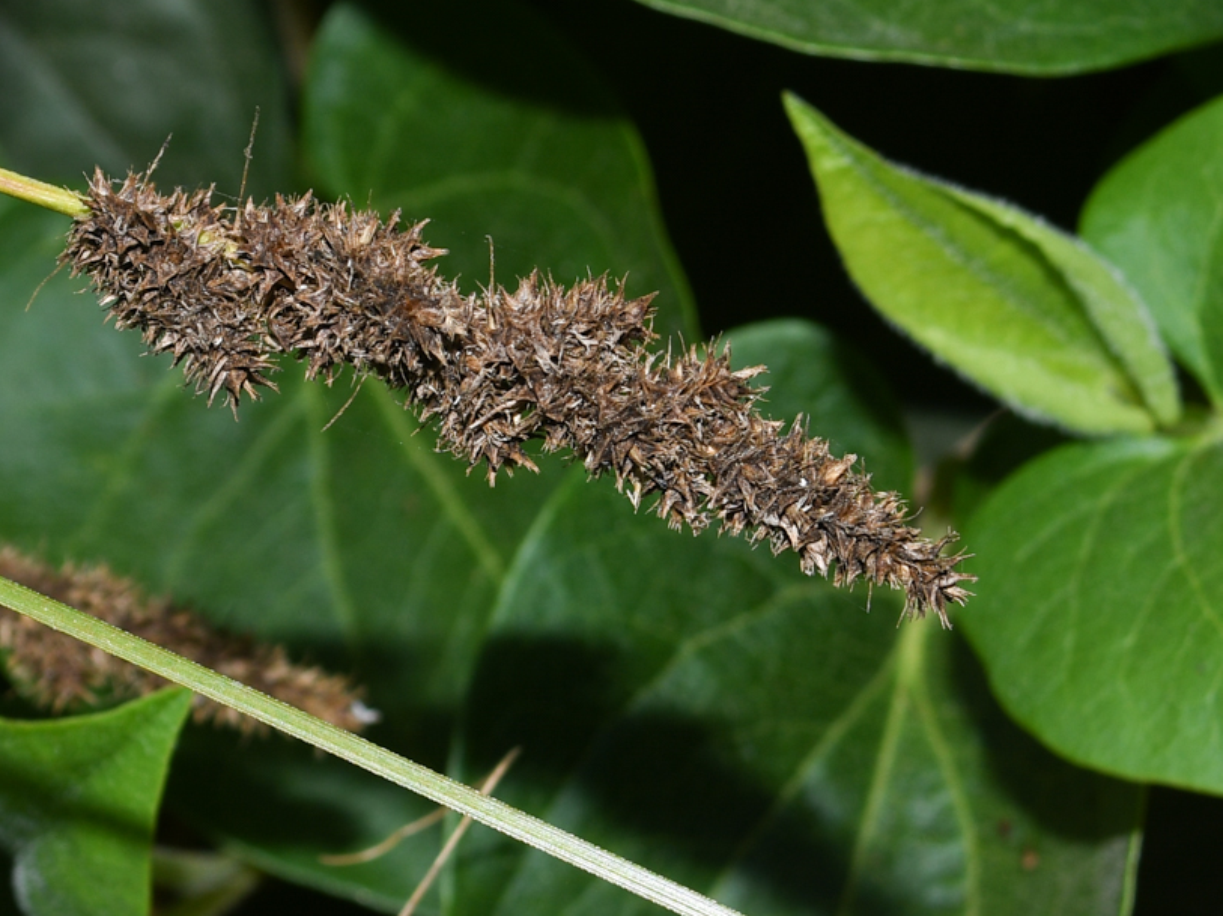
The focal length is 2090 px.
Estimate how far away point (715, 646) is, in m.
0.14
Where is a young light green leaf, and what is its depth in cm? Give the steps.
Pixel: (990, 289)
Edge pixels: (785, 106), (1174, 418)
Span in pixels = sqrt((1174 - 785)^2 + (418 - 106)^2) = 499 px
Real span: about 2.9 cm
Depth = focal length * real span / span in pixels = 2090 * 2.9 / 499 = 12.1 cm
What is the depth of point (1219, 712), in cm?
11.3
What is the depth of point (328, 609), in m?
0.15
